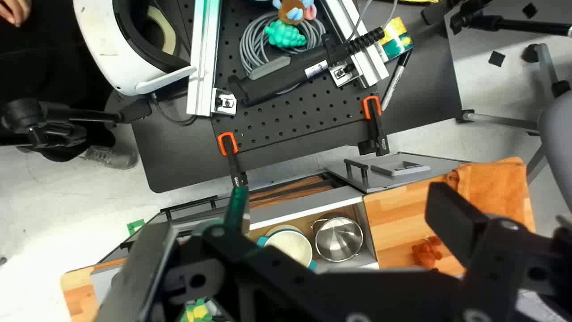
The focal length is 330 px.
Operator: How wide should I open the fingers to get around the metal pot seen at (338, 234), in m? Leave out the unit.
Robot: 0.124
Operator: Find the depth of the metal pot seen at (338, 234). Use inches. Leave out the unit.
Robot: 33.2
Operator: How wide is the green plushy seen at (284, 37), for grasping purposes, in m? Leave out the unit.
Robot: 0.040
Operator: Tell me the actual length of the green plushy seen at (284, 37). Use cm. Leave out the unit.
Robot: 7.4
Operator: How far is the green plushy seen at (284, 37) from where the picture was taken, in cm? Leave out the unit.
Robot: 54.9
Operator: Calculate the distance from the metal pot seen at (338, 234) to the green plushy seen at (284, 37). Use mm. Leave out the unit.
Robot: 511
